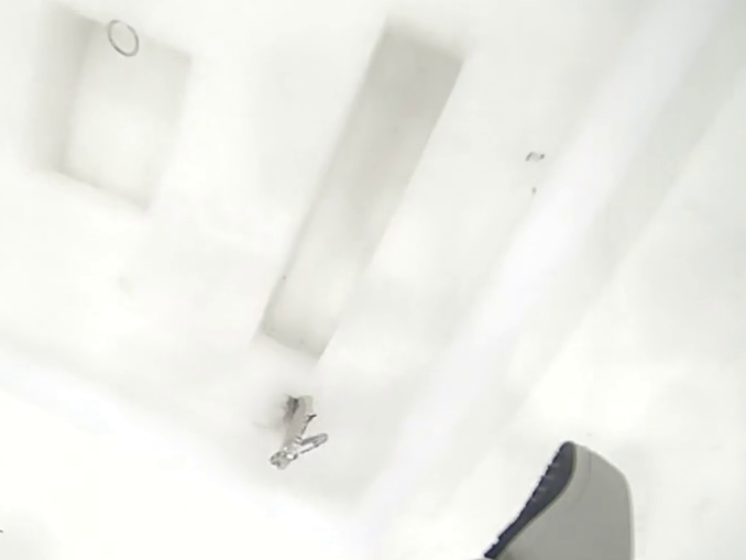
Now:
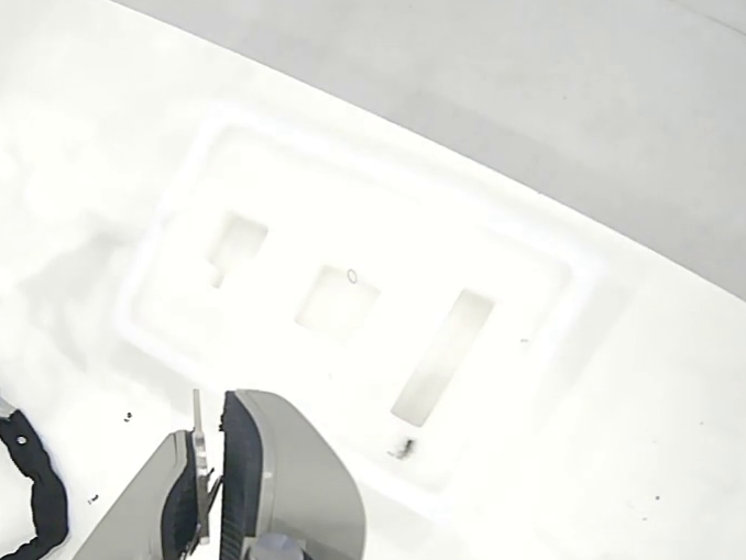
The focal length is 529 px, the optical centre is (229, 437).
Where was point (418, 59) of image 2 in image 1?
out of view
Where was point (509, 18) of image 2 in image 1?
out of view
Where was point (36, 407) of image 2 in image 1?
out of view
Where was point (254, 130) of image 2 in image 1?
out of view
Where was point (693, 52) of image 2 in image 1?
out of view
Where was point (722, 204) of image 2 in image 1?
out of view
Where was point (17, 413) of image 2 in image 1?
out of view
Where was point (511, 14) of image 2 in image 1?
out of view
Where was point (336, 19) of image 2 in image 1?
out of view
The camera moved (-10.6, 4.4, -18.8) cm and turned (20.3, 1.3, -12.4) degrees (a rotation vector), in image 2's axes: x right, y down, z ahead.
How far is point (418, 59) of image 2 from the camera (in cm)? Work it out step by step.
Match in image 1: out of view, so can't triangulate
Depth by eye ≈ 94.7 cm
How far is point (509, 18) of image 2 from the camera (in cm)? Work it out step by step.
Match in image 1: out of view, so can't triangulate
Depth by eye ≈ 89.6 cm
